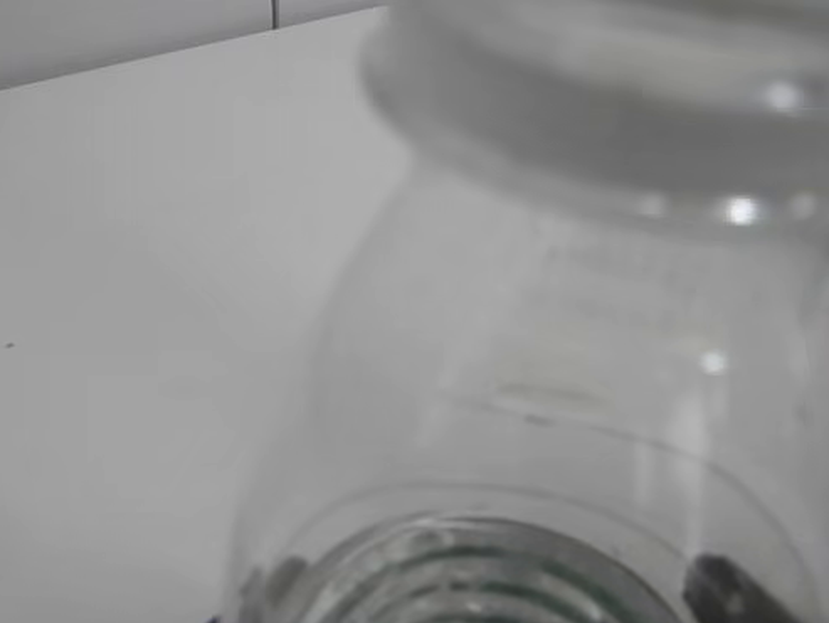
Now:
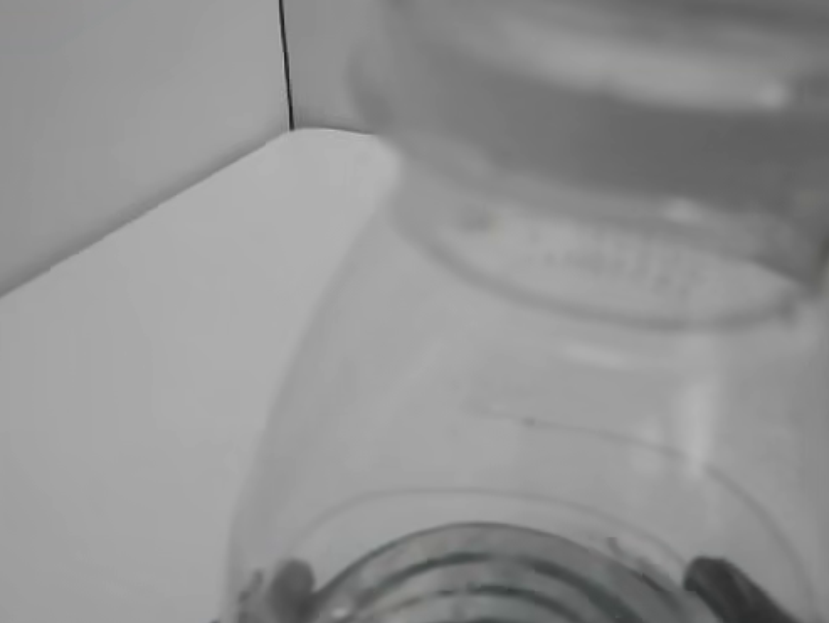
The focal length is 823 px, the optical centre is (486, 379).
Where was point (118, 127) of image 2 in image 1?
out of view
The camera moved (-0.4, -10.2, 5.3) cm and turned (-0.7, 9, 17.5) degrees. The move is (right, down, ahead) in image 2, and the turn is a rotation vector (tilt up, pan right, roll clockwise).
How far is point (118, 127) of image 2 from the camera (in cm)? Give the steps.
In image 1: out of view, so can't triangulate
Depth by eye ≈ 50.4 cm
